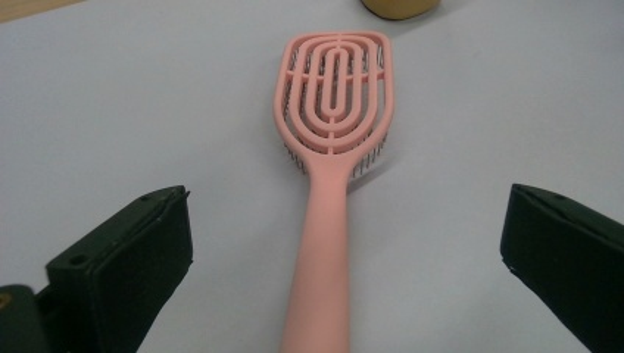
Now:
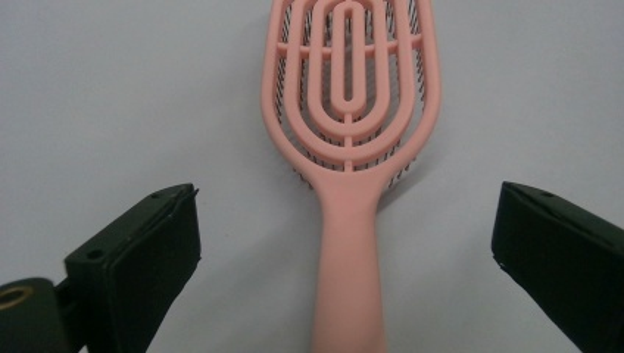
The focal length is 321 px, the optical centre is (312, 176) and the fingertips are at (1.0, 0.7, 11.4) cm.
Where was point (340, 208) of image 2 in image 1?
[323, 178]
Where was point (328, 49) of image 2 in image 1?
[322, 76]
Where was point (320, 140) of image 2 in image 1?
[311, 133]
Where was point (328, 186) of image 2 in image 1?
[315, 163]
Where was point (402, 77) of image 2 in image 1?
[370, 96]
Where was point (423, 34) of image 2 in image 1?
[385, 68]
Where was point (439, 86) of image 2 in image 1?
[393, 97]
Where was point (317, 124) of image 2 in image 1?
[310, 123]
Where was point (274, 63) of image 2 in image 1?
[283, 84]
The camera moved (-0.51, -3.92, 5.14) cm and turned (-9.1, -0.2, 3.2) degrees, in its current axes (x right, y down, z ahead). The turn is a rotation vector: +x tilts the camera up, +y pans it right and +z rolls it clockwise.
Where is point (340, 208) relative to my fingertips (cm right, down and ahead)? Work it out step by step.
In image 1: (323, 178)
Lens distortion: small
With the camera's turn undone = (323, 178) rotated by (9.1, 0.2, -3.2) degrees = (323, 126)
Shift in y = 126 - 208 = -82 px
Pixels from centre = 126 - 176 = -50 px
Depth = (focal length * move down - pixels from centre * move ahead) / shift = (321 * (-3.92) - (-50) * 5.14) / (-82) = (-1258.32 - (-257)) / (-82) = -1001.32 / (-82) = 12.2 cm
Right of the camera = (x - centre x) * depth / focal length = (340 - 312) * 12.2 / 321 = 1.1 cm
Down from the camera = (y - centre y) * depth / focal length = (208 - 176) * 12.2 / 321 = 1.2 cm
From the fingertips = (right, down, depth) - fingertips = (1.1, 1.2, 12.2) - (1.0, 0.7, 11.4) = (0.1, 0.5, 0.8) cm
Would the fingertips close on that exact spot? maybe
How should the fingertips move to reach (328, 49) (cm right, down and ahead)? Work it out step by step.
In image 1: (322, 76)
Lens distortion: small
With the camera's turn undone = (322, 76) rotated by (9.1, 0.2, -3.2) degrees = (316, 16)
Shift in y = 16 - 49 = -33 px
Pixels from centre = 16 - 176 = -160 px
Depth = (focal length * move down - pixels from centre * move ahead) / shift = (321 * (-3.92) - (-160) * 5.14) / (-33) = (-1258.32 - (-822.4)) / (-33) = -435.92 / (-33) = 13.2 cm
Right of the camera = (x - centre x) * depth / focal length = (328 - 312) * 13.2 / 321 = 0.7 cm
Down from the camera = (y - centre y) * depth / focal length = (49 - 176) * 13.2 / 321 = -5.2 cm
From the fingertips = (right, down, depth) - fingertips = (0.7, -5.2, 13.2) - (1.0, 0.7, 11.4) = (-0.3, -5.9, 1.8) cm
Would the fingertips close on that exact spot? no
